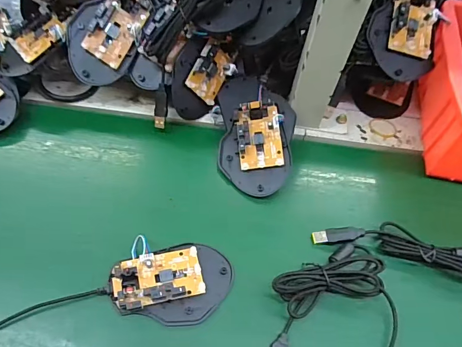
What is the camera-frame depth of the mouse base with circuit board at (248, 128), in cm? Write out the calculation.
Edges: (255, 78), (255, 198)
Actual size across the view: about 12.9 cm
Size in the image = 198 - 78 = 120 px
Focal length: about 370 px
Depth = focal length * actual size / size in the image = 370 * 12.9 / 120 = 39.8 cm
